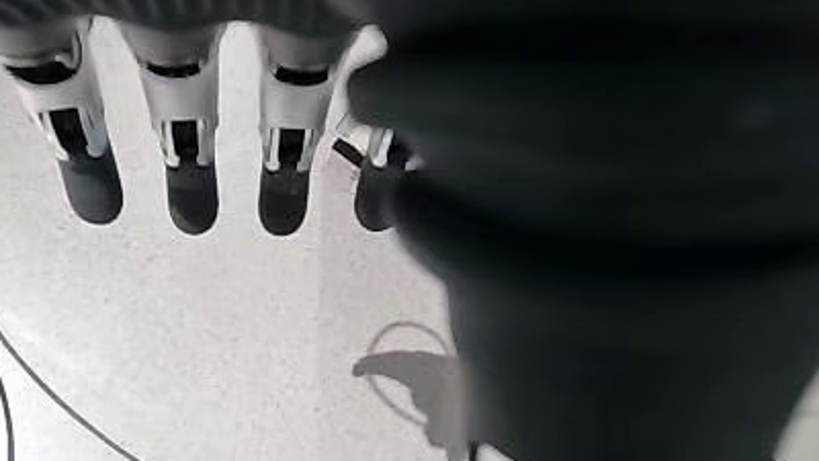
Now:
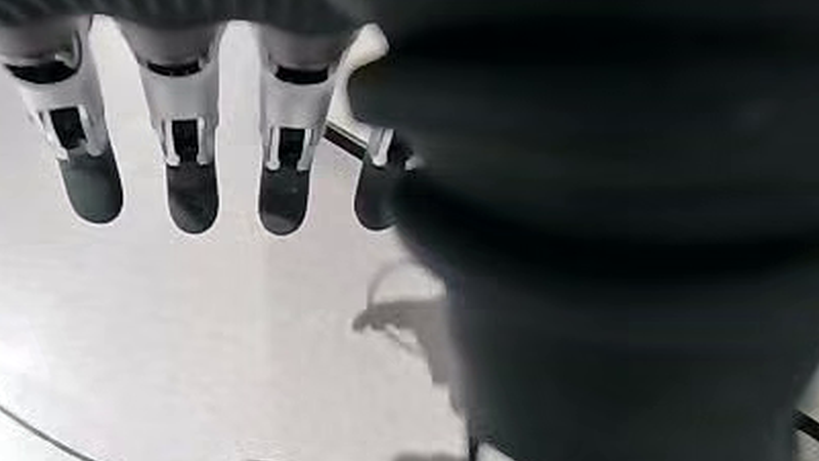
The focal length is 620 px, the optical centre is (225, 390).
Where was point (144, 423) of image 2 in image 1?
[190, 435]
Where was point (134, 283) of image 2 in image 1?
[194, 302]
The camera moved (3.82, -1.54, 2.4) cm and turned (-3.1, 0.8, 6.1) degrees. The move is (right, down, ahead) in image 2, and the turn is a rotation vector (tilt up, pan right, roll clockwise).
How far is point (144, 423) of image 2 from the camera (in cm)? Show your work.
Match in image 1: (190, 435)
Lens distortion: small
With the camera's turn undone = (190, 435) rotated by (3.1, -0.8, -6.1) degrees = (185, 405)
Parallax in x = 185 - 144 = 41 px
Pixels from centre = 185 - 225 = -40 px
Depth = (focal length * move right - pixels from centre * move ahead) / parallax = (620 * 3.82 - (-40) * 2.4) / 41 = (2368.4 - (-96)) / 41 = 2464.4 / 41 = 60.1 cm
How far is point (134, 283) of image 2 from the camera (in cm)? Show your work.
Match in image 1: (194, 302)
Lens distortion: small
With the camera's turn undone = (194, 302) rotated by (3.1, -0.8, -6.1) degrees = (174, 272)
Parallax in x = 174 - 134 = 40 px
Pixels from centre = 174 - 225 = -51 px
Depth = (focal length * move right - pixels from centre * move ahead) / parallax = (620 * 3.82 - (-51) * 2.4) / 40 = (2368.4 - (-122.4)) / 40 = 2490.8 / 40 = 62.3 cm
